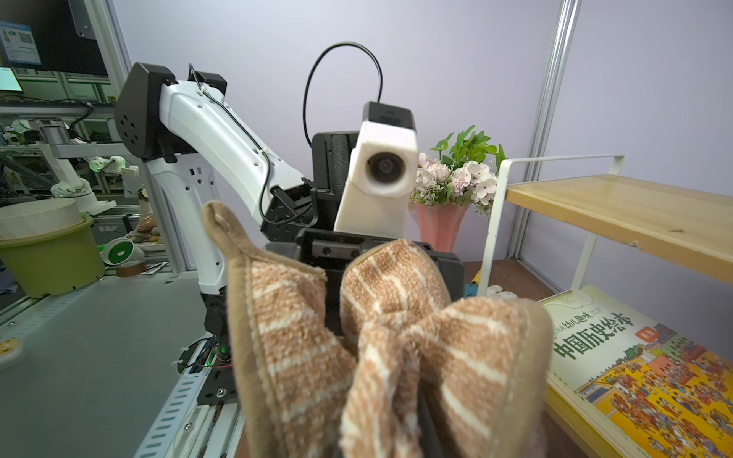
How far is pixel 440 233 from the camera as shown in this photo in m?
0.60

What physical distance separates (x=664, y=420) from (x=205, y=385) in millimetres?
587

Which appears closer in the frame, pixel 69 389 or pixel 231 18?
pixel 69 389

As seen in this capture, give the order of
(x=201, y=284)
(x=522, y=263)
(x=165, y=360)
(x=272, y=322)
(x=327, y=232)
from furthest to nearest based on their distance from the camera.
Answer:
(x=522, y=263)
(x=165, y=360)
(x=201, y=284)
(x=327, y=232)
(x=272, y=322)

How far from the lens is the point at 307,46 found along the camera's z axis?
60.4cm

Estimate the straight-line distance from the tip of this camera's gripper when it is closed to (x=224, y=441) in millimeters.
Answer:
420

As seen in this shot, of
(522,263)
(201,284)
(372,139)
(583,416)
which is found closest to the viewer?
(372,139)

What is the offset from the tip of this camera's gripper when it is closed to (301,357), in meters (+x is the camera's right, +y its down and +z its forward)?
(-0.022, -0.013, -0.016)

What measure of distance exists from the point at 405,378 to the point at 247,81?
72.0cm

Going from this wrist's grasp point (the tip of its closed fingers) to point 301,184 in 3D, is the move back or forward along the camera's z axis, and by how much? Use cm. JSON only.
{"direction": "forward", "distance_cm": 21.4}

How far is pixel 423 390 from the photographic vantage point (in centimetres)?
9.1

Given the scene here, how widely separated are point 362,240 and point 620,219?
0.638ft

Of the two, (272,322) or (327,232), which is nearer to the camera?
(272,322)

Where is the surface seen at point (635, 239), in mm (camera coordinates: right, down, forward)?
(183, 8, 177)

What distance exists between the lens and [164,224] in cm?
69.0

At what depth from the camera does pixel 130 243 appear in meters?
0.84

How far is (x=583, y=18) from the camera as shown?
1.955 feet

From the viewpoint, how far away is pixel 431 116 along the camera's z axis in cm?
69.2

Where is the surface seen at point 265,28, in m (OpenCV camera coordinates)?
(-0.240, -0.421, 0.583)

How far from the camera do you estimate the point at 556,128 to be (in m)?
0.69

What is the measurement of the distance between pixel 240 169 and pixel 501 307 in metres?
0.32

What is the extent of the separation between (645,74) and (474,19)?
0.36m

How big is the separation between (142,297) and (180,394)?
1.265 feet

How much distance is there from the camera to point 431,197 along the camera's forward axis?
1.843 feet

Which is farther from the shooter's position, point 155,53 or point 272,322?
point 155,53

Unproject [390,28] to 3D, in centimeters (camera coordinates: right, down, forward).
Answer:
(4.7, -44.2, 61.1)

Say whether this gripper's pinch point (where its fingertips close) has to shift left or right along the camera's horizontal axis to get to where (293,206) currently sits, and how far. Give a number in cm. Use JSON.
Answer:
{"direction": "left", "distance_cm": 8.7}
